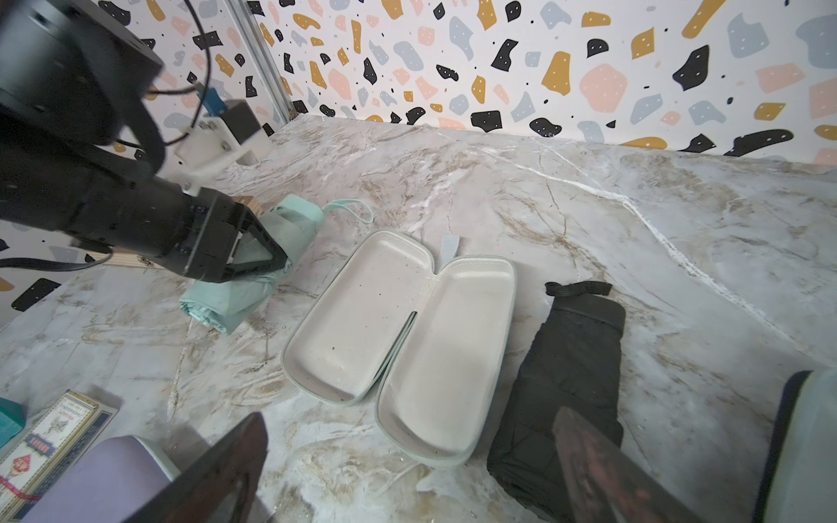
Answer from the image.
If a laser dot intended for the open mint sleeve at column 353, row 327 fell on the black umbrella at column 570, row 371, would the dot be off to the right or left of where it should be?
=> Right
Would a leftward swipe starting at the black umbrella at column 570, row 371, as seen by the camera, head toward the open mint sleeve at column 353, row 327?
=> Yes
